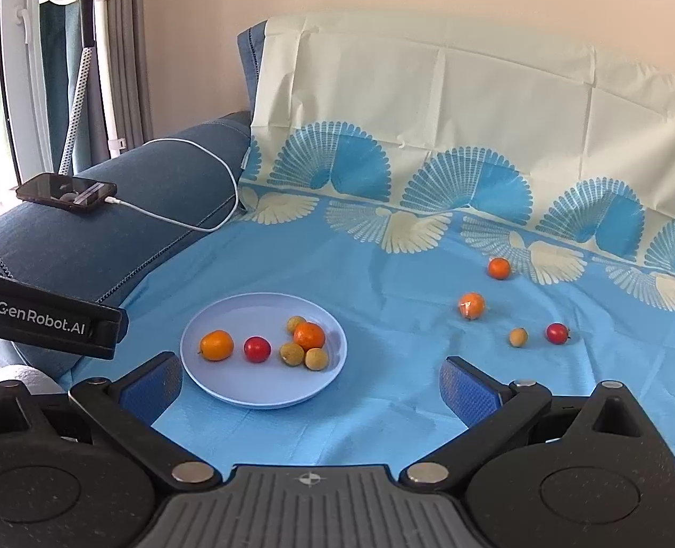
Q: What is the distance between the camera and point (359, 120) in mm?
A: 781
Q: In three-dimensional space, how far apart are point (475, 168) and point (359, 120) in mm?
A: 258
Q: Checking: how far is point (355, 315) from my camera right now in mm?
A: 556
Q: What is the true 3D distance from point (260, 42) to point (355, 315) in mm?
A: 662
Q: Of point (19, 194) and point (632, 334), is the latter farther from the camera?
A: Yep.
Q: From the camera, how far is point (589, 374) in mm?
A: 454
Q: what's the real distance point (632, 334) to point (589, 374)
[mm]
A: 160
